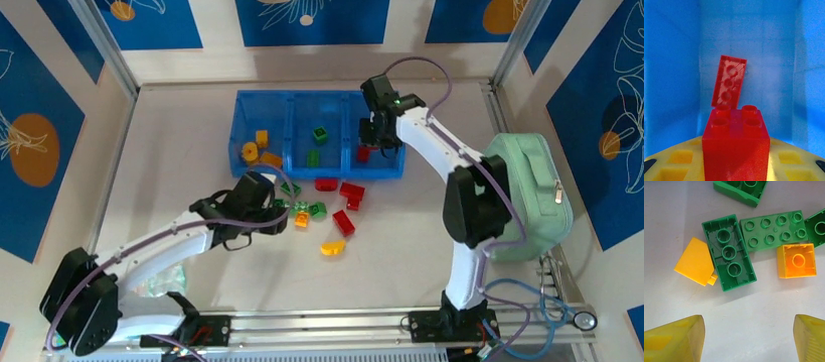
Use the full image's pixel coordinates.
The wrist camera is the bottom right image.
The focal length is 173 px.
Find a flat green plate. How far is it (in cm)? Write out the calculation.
Position in the image: (774, 231)
Opposite edges: (743, 236), (805, 225)
Apparent span = √((805 − 743)² + (236 − 225)²) = 63 px
Physical span ≈ 6.3 cm
Depth = focal length × physical span / apparent span = 173 × 6.3 / 63 = 17.3 cm
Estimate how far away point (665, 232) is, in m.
0.17
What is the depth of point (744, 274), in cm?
15.8
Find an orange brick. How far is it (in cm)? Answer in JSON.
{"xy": [796, 260], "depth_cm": 16.6}
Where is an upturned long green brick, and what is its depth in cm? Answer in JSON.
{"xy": [729, 254], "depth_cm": 15.8}
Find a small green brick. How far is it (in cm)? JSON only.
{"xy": [823, 226], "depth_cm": 17.6}
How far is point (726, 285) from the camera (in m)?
0.15
